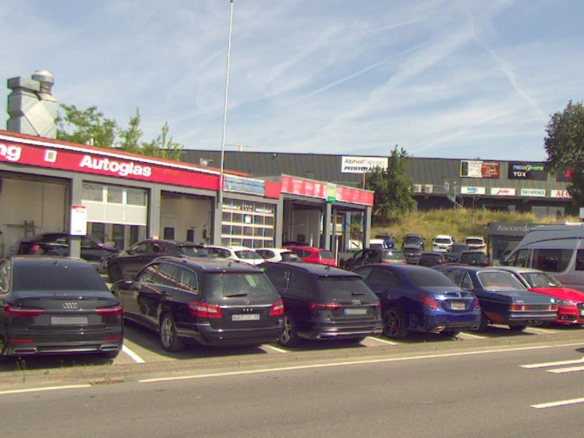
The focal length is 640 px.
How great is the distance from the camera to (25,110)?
3578cm

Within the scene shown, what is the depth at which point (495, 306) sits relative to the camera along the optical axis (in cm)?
1403

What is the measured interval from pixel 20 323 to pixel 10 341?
0.26m

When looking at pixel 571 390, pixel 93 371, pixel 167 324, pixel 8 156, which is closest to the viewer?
pixel 571 390

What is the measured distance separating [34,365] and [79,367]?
595 mm

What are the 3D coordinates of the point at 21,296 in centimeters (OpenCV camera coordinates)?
(-363, 100, 856)

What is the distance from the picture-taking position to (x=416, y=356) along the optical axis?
10.0 m

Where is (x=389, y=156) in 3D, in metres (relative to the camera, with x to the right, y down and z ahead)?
(11.29, -6.80, 74.75)

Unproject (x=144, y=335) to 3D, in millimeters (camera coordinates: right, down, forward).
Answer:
(-2622, 2006, 11325)

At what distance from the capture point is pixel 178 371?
8.58 metres

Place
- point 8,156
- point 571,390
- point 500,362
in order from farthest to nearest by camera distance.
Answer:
1. point 8,156
2. point 500,362
3. point 571,390

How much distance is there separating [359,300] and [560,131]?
196 ft

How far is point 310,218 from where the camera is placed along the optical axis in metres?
43.3

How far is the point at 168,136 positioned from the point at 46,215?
24.9 meters

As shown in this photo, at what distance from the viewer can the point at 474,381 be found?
26.5 feet

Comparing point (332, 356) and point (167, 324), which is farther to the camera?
point (167, 324)

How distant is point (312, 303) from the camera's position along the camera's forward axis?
427 inches

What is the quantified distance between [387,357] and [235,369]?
2652 millimetres

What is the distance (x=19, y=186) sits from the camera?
28.3 meters

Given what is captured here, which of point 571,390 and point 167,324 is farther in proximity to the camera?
point 167,324

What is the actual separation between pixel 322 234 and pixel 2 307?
94.8ft

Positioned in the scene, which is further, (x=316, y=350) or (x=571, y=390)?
(x=316, y=350)

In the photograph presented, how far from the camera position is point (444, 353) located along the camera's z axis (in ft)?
34.5
